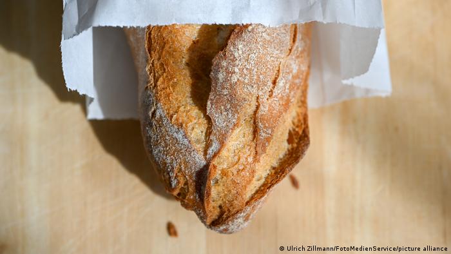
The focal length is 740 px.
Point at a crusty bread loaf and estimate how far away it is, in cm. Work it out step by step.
Location: (222, 113)
Edge pixels: (220, 26), (228, 231)
Span in pixels = sqrt((228 - 220)^2 + (231 - 26)^2) = 205 px
Physical span ≈ 9.0 cm
Depth = focal length * physical span / span in pixels = 740 * 9.0 / 205 = 32.5 cm
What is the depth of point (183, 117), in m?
0.325
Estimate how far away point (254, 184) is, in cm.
33.6
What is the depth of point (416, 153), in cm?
40.1
